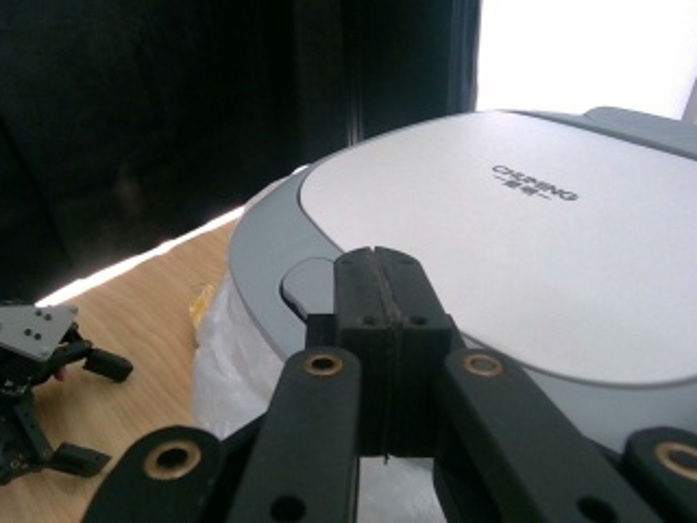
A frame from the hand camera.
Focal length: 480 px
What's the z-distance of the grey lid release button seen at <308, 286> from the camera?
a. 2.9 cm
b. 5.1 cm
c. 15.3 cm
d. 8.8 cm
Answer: c. 15.3 cm
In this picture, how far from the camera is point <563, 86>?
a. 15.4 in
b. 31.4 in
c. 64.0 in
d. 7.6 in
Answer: c. 64.0 in
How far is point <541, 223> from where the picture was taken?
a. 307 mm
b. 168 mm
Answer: b. 168 mm
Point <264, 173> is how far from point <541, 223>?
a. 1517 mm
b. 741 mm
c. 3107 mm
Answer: a. 1517 mm
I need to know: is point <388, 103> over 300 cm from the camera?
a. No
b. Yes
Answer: a. No
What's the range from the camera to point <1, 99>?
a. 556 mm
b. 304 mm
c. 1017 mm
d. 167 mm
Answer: c. 1017 mm
